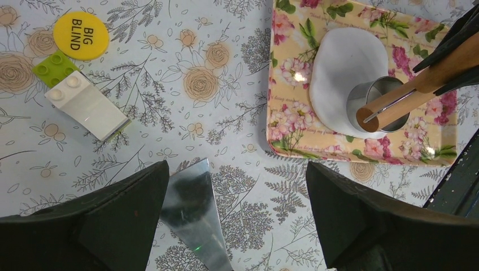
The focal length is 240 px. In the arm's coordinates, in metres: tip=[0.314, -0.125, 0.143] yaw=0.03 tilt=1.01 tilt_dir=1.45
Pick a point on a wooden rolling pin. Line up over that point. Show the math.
Wooden rolling pin: at (461, 60)
Going straight down, the gripper lands at: (210, 167)
Offset right in the image ≈ 0.187 m
Offset up in the image ≈ 0.087 m
Image right, in the arm's axes = (cos(yaw), sin(yaw)) = (cos(0.03), sin(0.03)) = (1.000, 0.030)
Image up, in the arm's axes = (-sin(yaw), cos(yaw)) = (-0.030, 1.000)
Move = offset right * image right + offset up * image up = 0.187 * (1.000, 0.030) + 0.087 * (-0.030, 1.000) = (0.184, 0.093) m
New position = tip + move = (0.314, -0.125) + (0.184, 0.093) = (0.498, -0.032) m
Distance to move = sqrt(0.184^2 + 0.093^2) = 0.206 m
Lined up before the move (within 0.02 m)? 0.206 >= 0.02, so no
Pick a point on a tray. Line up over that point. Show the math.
Tray: at (419, 145)
Going straight down, the gripper lands at: (210, 167)
Offset right in the image ≈ 0.303 m
Offset up in the image ≈ 0.033 m
Image right, in the arm's axes = (cos(yaw), sin(yaw)) = (cos(0.03), sin(0.03)) = (1.000, 0.030)
Image up, in the arm's axes = (-sin(yaw), cos(yaw)) = (-0.030, 1.000)
Move = offset right * image right + offset up * image up = 0.303 * (1.000, 0.030) + 0.033 * (-0.030, 1.000) = (0.302, 0.042) m
New position = tip + move = (0.314, -0.125) + (0.302, 0.042) = (0.616, -0.083) m
Distance to move = sqrt(0.302^2 + 0.042^2) = 0.305 m
Lined up before the move (within 0.02 m)? 0.305 >= 0.02, so no
